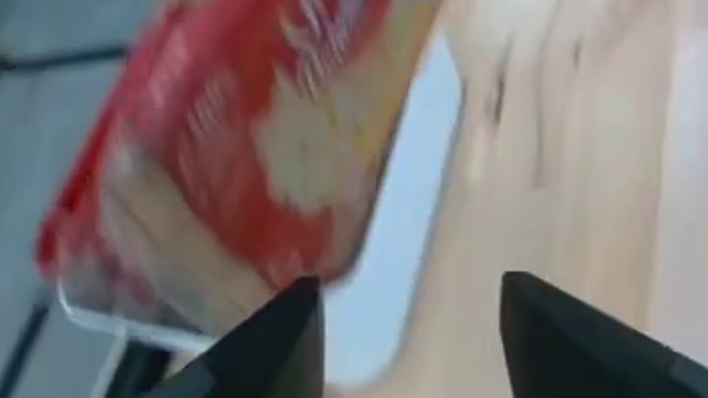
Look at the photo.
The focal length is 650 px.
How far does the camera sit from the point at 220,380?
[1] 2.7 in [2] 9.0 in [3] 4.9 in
1
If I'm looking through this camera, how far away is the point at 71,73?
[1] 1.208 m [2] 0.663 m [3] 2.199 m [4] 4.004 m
3
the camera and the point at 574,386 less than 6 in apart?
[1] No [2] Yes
2
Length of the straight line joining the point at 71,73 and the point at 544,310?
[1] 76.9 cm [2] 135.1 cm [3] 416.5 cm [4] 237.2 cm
4
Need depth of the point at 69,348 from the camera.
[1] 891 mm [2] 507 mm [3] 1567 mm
3
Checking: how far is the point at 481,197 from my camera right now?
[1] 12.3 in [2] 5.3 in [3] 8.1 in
1
